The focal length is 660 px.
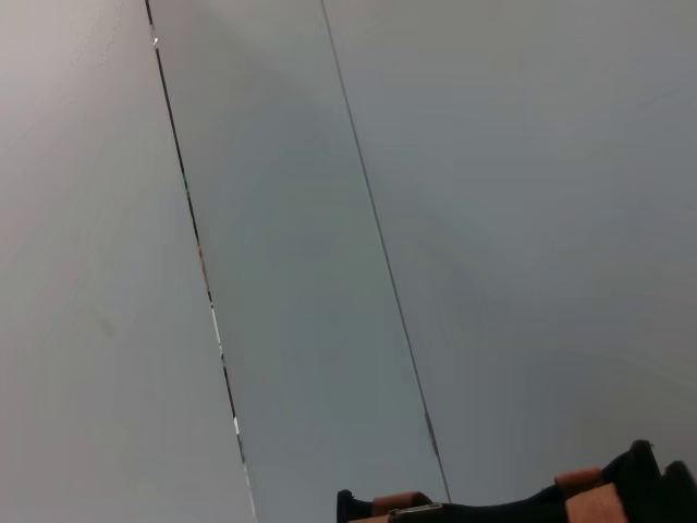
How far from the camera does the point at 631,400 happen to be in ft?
1.753

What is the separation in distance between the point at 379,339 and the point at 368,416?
0.294 feet

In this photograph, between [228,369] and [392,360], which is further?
[228,369]

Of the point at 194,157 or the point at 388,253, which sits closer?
the point at 388,253

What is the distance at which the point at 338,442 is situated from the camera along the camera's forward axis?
78.1cm

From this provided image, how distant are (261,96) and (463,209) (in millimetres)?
368

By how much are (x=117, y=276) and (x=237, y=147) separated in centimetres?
24.4

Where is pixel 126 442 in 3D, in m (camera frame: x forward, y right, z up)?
(0.871, -0.300, -0.236)

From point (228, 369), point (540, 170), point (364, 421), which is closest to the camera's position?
point (540, 170)

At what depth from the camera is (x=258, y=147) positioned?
34.94 inches

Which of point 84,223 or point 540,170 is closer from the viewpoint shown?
point 540,170

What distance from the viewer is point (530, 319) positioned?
60.0cm

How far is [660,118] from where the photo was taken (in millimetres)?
509

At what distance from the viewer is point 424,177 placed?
2.249 ft

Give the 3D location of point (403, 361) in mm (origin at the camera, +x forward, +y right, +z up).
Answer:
(711, 51, -106)

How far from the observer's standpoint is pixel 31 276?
0.852 m

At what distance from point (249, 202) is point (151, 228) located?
169 mm

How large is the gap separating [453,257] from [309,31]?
1.151ft

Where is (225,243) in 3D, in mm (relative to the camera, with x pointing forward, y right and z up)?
(941, -185, 28)

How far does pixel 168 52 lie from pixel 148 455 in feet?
2.001

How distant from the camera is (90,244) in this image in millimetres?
907

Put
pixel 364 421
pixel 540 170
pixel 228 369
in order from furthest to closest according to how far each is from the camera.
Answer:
pixel 228 369 > pixel 364 421 > pixel 540 170

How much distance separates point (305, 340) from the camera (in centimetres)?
82.3
